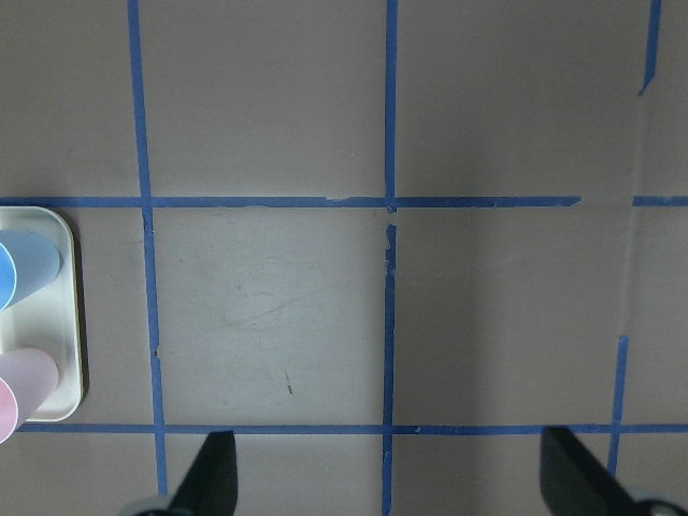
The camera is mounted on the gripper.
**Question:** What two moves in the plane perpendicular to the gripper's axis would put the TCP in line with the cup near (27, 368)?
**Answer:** 316 mm to the left / 79 mm down

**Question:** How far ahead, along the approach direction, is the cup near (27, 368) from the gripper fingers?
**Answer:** 298 mm

